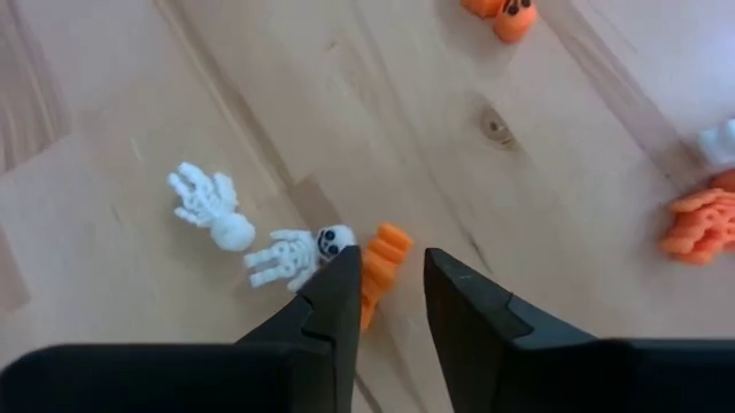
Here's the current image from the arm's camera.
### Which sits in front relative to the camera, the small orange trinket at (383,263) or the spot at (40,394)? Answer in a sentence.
The small orange trinket at (383,263) and the spot at (40,394) differ in depth, and the closer of them is the spot at (40,394).

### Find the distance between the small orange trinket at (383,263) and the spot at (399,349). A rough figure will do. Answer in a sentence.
Going straight from the small orange trinket at (383,263) to the spot at (399,349) covers 0.03 metres.

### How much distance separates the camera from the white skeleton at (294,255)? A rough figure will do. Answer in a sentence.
Along the camera's viewing axis, the white skeleton at (294,255) is 0.12 metres out.

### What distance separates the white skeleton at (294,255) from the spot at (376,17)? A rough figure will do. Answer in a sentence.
Measured in 3D, the distance from the white skeleton at (294,255) to the spot at (376,17) is 0.09 metres.

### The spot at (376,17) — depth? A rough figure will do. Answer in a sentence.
The spot at (376,17) has a depth from the camera of 0.13 metres.

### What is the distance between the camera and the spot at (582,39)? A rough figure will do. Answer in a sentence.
The spot at (582,39) appears at a camera distance of 0.13 metres.

